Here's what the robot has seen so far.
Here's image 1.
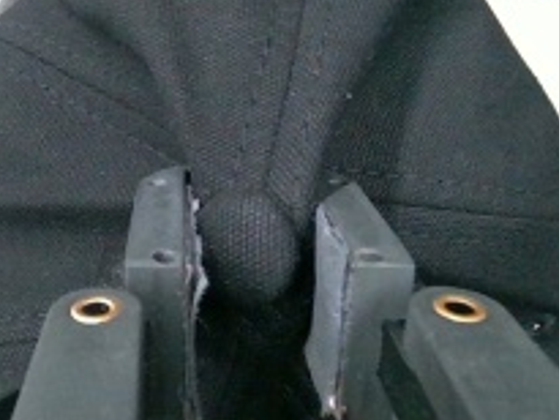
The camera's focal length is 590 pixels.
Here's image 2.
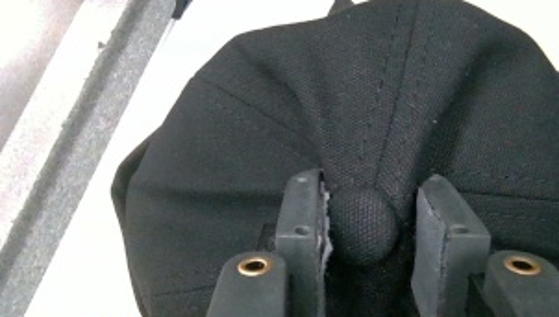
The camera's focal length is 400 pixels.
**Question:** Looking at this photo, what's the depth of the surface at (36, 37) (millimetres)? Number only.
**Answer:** 1623

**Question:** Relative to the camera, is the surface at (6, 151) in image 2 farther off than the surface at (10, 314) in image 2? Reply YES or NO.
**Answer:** YES

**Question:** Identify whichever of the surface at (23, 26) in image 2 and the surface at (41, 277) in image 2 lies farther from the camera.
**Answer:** surface at (23, 26) in image 2

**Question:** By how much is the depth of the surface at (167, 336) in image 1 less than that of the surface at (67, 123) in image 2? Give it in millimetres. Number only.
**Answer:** 1346

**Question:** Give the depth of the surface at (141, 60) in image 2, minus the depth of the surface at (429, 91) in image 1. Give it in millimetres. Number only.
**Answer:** 1314

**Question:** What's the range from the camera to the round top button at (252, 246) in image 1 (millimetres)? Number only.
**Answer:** 97

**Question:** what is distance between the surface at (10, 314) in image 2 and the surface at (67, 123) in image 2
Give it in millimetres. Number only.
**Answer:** 612

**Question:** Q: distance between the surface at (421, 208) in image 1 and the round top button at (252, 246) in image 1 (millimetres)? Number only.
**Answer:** 39

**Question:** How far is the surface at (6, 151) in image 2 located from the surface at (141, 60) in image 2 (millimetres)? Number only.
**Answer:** 556

